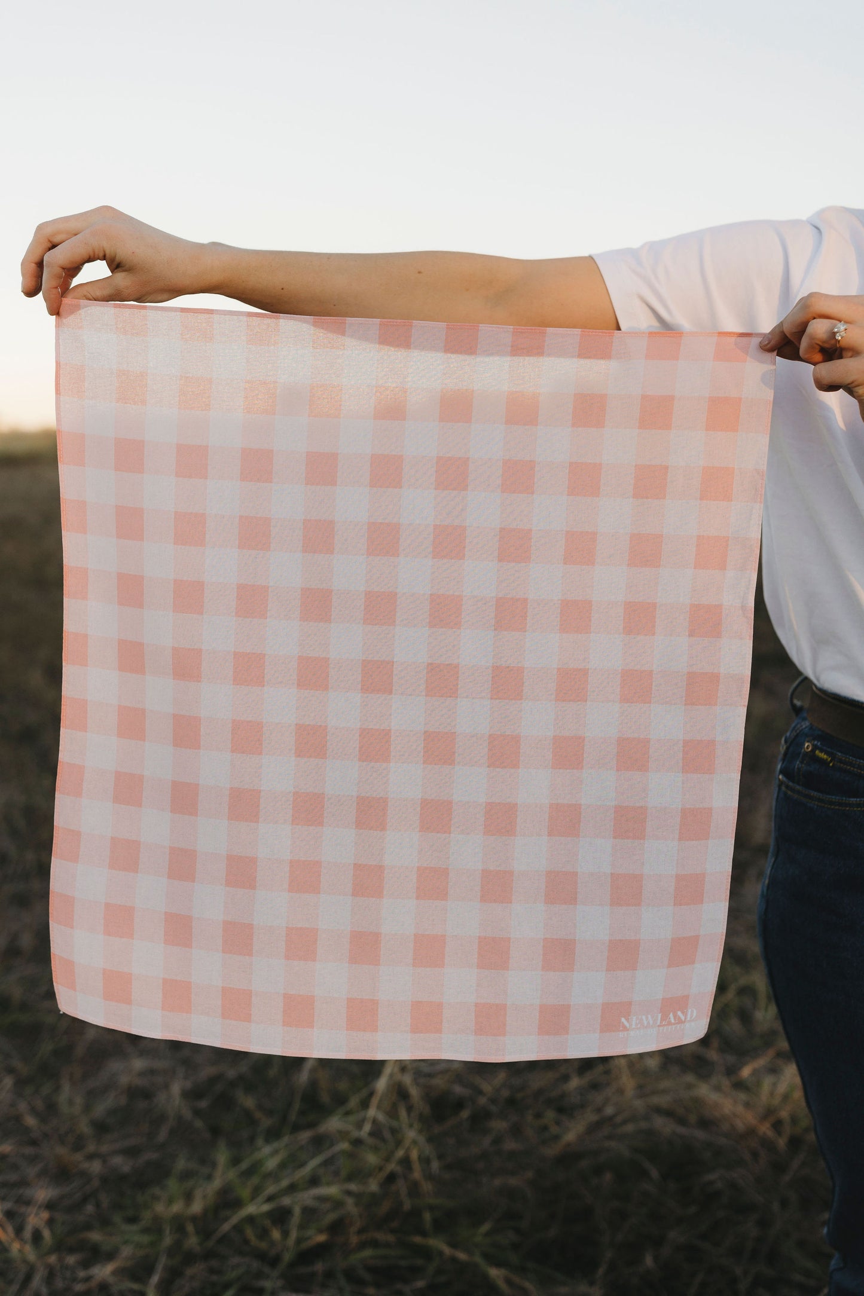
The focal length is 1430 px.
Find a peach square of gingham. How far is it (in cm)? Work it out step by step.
Position in the image: (403, 681)
Edge pixels: (372, 1054), (429, 323)
Size in pixels = √((429 - 372)² + (1054 - 323)²) = 733 px
True size ≈ 56.0 cm
Distance from the camera = focal length × true size / size in pixels = 1430 × 56.0 / 733 = 109.2 cm
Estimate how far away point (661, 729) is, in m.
1.094
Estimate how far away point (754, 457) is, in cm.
106.6
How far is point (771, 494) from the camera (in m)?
1.091
